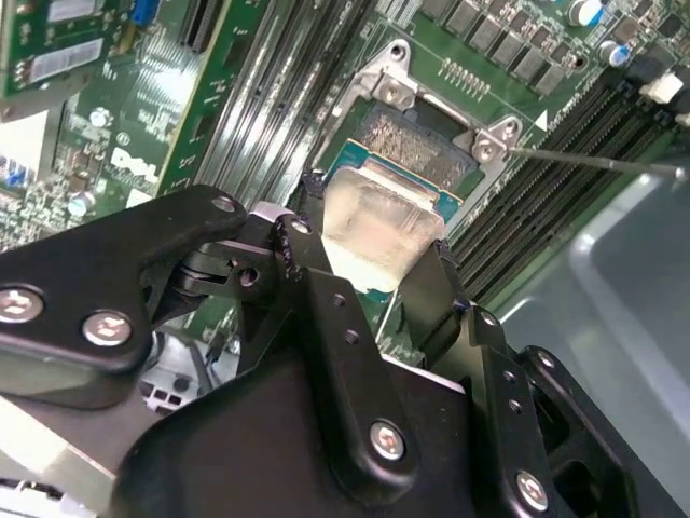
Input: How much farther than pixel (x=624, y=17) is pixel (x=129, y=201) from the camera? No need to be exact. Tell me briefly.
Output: 0.05 m behind.
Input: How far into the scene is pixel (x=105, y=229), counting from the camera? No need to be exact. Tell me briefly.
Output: 0.08 m from the camera.
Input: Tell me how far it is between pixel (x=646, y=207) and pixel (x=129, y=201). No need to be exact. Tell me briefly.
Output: I get 0.23 m.
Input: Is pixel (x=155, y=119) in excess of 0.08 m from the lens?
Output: yes
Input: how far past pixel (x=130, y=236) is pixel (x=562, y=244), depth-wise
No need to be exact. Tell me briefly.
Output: Looks like 0.13 m.
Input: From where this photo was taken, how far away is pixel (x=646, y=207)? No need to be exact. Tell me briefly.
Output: It's about 0.18 m away.
